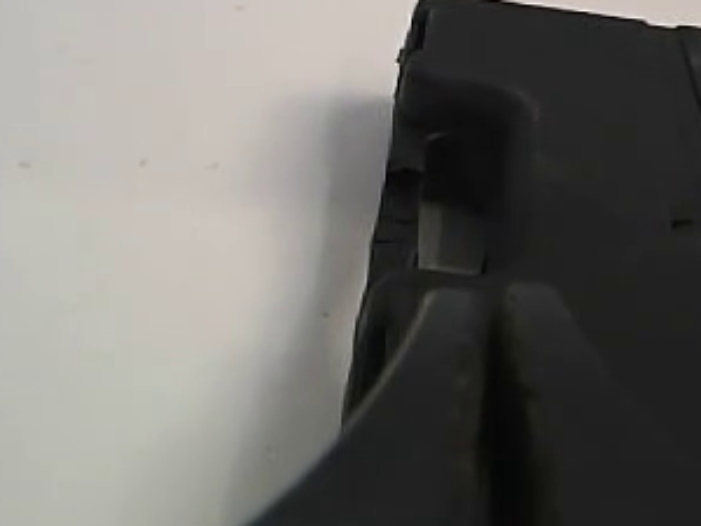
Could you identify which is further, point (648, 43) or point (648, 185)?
point (648, 43)

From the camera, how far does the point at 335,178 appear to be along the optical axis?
455mm

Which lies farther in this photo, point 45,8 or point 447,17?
point 45,8

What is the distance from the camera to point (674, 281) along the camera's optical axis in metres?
0.330

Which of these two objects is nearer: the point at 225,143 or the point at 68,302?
the point at 68,302

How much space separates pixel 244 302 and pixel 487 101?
0.110 meters

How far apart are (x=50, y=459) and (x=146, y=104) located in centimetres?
18.6

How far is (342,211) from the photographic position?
1.442 ft

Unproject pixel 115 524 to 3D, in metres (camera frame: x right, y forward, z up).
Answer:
(-0.061, 0.329, -0.068)

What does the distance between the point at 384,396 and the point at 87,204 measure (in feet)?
1.164

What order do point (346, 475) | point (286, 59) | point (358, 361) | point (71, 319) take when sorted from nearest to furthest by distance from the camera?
point (346, 475) < point (358, 361) < point (71, 319) < point (286, 59)

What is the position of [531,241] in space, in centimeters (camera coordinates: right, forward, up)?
(5.3, 33.9, 0.6)

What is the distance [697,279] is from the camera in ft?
1.087

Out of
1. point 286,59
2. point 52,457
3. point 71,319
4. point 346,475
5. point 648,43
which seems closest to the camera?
point 346,475

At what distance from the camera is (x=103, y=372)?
37.1 cm

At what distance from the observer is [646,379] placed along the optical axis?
0.978 ft

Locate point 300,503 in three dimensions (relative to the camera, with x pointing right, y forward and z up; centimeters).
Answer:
(-0.3, 7.9, -1.5)

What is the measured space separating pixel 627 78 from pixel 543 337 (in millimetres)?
339

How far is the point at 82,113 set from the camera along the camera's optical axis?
1.572 ft

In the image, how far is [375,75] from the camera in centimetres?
51.8

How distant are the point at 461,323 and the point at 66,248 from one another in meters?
0.325

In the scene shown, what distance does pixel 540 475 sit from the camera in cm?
8.2

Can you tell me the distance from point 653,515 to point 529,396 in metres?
0.020
